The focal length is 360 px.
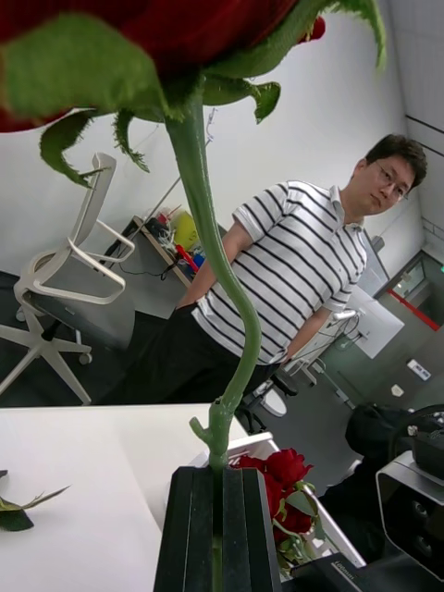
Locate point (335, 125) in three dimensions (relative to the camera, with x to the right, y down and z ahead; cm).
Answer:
(93.3, -138.4, 291.1)

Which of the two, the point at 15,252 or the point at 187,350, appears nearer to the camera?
the point at 187,350

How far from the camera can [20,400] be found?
1509mm

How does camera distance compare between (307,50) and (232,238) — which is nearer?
(232,238)

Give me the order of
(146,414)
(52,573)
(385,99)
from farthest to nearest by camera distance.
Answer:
(385,99)
(146,414)
(52,573)

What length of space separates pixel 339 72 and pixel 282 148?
0.647 metres

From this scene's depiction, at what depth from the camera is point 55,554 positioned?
1.340ft

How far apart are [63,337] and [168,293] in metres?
1.073

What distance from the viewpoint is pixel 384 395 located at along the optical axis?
4.816 meters

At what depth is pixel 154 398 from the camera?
1.224 m

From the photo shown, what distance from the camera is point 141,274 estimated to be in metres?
2.593

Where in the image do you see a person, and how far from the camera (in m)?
[278,268], 1.096 m

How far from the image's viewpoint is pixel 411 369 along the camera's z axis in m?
4.792

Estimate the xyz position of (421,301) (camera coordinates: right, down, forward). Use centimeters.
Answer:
(276.9, 6.6, 495.6)

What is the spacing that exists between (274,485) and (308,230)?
2.439ft

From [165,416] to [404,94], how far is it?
143.72 inches

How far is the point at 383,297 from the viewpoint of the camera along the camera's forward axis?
502.6cm

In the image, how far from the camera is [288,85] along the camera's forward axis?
7.767ft

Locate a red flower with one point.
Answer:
(140,36)
